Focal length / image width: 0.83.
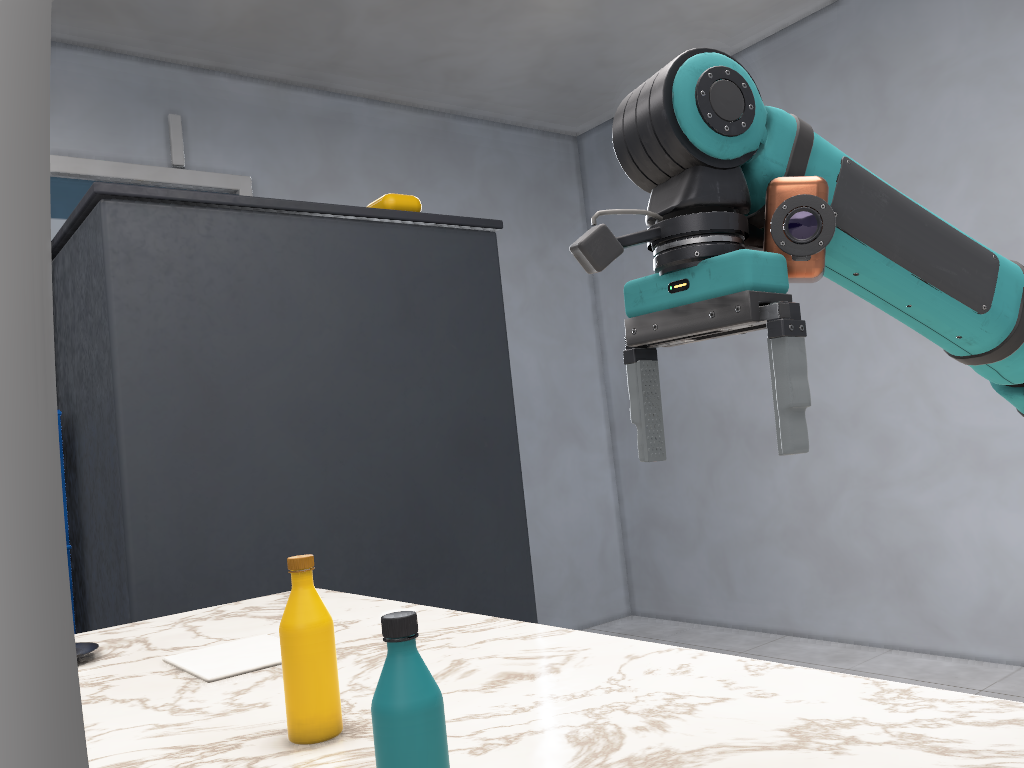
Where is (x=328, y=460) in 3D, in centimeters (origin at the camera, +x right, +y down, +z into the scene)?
(-64.0, 26.7, 297.9)

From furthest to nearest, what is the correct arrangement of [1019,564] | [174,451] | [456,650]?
[1019,564]
[174,451]
[456,650]

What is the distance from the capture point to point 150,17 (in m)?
3.78

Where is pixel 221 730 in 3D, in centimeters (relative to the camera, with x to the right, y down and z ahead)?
(-37.9, 45.3, 111.6)

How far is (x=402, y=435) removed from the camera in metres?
3.17

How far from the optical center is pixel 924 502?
160.02 inches

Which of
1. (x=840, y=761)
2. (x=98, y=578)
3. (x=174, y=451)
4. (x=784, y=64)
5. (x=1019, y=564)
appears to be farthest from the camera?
(x=784, y=64)

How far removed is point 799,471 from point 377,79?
3.12m

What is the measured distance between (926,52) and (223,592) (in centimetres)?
380.6

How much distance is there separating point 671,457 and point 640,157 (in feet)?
15.86

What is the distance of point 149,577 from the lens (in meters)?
2.58

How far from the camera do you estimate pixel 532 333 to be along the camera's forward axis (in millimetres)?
5413

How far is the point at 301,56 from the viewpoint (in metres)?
4.29

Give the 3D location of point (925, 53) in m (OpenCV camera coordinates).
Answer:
(1.922, -1.536, 3.972)

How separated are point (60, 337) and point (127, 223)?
796mm

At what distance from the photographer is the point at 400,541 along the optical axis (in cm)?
311.3

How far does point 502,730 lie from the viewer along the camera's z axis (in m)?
1.00

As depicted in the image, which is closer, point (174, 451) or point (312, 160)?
point (174, 451)

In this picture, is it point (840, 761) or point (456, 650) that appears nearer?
point (840, 761)

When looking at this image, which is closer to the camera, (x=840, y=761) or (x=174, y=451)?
(x=840, y=761)

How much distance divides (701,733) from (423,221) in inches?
104.76

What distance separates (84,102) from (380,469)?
7.724 ft

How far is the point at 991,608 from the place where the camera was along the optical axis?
12.612 feet
